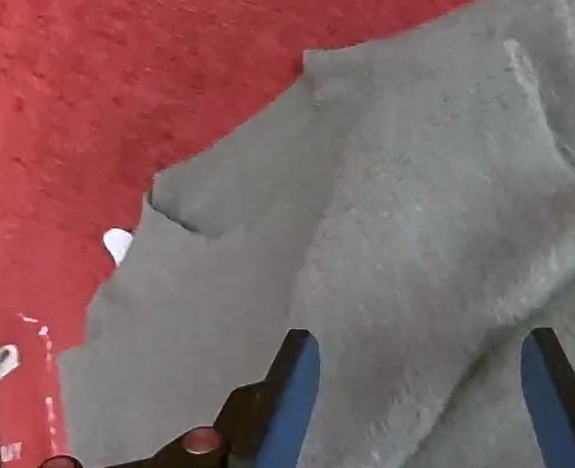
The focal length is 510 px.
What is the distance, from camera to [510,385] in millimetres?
135

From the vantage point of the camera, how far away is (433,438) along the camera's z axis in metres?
0.145

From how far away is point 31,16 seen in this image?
176mm

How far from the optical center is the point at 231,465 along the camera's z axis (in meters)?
0.082

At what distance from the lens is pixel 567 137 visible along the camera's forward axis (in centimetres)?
13.5

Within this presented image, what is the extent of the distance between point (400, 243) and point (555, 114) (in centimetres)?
6.4

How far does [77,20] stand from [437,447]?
0.677 ft

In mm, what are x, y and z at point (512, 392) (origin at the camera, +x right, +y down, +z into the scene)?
(64, 48, 134)

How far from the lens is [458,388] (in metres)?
0.144

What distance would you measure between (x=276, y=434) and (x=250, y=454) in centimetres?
1.1

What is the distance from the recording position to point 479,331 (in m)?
0.139

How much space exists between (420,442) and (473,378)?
0.026 m

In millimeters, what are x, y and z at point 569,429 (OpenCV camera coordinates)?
(48, 36, 76)

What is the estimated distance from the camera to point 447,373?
143 millimetres

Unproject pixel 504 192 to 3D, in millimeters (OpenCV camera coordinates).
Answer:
(64, -12, 141)

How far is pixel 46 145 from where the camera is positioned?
0.259 meters

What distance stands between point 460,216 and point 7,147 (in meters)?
0.243
